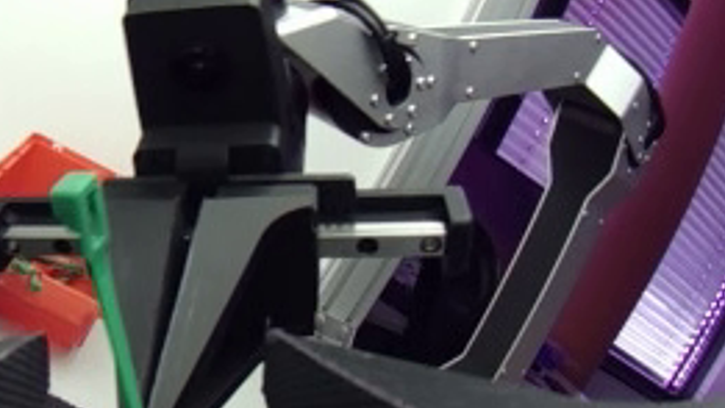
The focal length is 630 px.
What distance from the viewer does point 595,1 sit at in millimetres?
2812

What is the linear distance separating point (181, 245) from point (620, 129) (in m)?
0.363

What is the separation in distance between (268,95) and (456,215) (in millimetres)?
69

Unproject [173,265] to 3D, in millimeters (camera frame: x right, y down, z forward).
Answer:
(-51, 17, 164)

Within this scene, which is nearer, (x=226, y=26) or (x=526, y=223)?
(x=226, y=26)

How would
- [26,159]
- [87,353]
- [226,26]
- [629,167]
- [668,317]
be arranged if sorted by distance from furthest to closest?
[668,317] → [26,159] → [87,353] → [629,167] → [226,26]

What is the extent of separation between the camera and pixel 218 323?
144mm

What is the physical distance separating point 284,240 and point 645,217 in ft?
8.244

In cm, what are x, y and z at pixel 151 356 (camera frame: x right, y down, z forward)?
(-4.7, 3.6, 13.7)

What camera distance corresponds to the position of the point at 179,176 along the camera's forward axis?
0.187 m

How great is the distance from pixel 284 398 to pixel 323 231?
11.2 cm

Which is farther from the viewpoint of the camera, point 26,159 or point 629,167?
point 26,159

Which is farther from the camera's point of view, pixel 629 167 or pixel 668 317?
pixel 668 317

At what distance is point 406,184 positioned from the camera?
84.5 cm

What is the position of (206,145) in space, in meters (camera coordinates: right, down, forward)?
(-0.047, -0.018, 0.188)

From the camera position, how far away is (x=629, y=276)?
2.381m

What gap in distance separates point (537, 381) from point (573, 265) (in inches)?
59.64

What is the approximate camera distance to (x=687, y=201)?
2435 mm

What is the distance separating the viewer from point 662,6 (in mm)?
2940

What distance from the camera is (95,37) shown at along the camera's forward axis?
0.719m

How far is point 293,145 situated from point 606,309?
95.76 inches

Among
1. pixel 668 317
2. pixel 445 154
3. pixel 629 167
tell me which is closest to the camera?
pixel 629 167

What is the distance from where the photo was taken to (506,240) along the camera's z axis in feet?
6.990
